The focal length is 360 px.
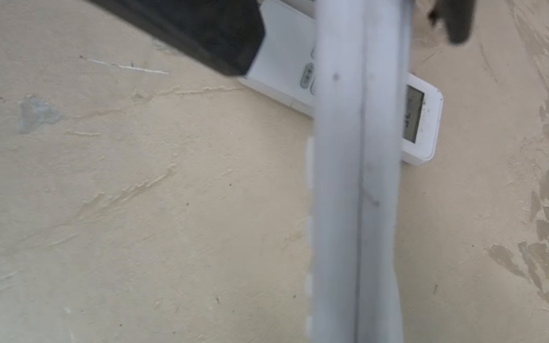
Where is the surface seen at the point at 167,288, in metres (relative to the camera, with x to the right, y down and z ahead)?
(-0.047, 0.051, 0.184)

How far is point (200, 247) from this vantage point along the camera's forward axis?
19.1 centimetres

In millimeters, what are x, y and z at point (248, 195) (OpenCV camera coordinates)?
(-12, 12, 203)

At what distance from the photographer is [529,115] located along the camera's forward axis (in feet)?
0.873

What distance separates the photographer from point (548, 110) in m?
0.273

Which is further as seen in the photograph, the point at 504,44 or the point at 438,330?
the point at 504,44

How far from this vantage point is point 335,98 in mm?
54

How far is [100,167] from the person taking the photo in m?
0.194

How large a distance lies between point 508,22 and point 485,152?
13.6 centimetres

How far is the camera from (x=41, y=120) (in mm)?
196

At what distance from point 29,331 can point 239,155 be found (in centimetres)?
11.0

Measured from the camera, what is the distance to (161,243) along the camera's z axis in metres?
0.189

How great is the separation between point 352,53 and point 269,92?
162mm

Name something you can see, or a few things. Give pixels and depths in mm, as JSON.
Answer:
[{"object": "white remote control", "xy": [423, 134], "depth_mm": 218}]

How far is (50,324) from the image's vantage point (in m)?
0.173

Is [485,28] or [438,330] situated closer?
[438,330]

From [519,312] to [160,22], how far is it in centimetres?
26.0

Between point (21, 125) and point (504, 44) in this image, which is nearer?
point (21, 125)
